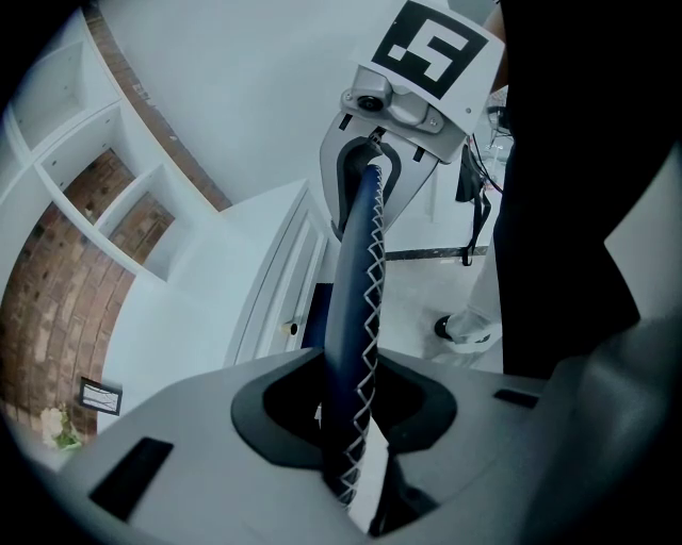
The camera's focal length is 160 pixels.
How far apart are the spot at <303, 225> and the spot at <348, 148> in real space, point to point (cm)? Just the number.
23.4
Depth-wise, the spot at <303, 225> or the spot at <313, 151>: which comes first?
spot at <303, 225>
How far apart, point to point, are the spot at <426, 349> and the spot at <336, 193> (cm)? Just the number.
85.3
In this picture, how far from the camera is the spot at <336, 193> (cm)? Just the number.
14.4
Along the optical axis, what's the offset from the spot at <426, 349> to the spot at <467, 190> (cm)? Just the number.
-14.6
